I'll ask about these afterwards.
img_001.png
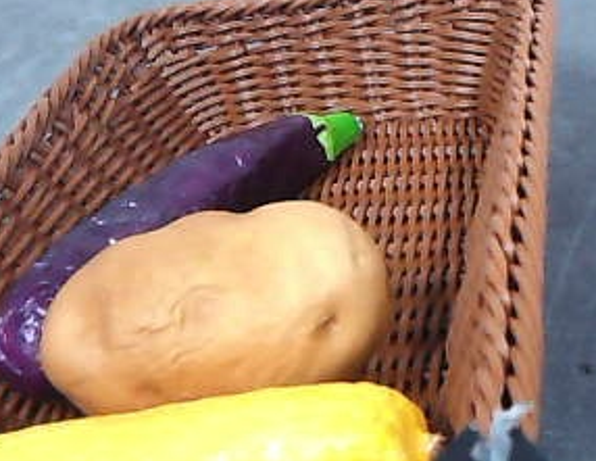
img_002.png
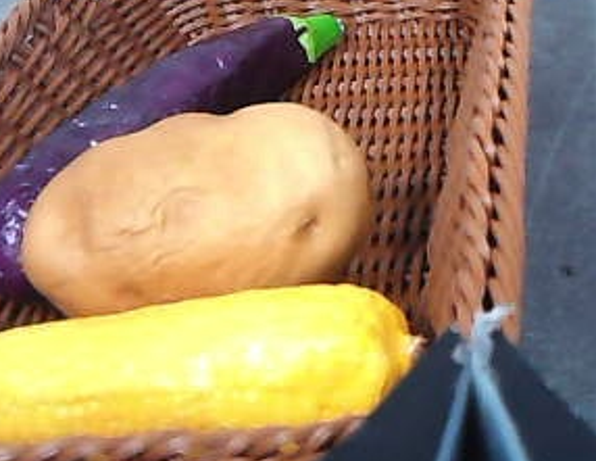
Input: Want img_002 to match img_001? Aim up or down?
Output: Up.
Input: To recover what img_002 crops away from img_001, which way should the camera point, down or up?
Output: Up.
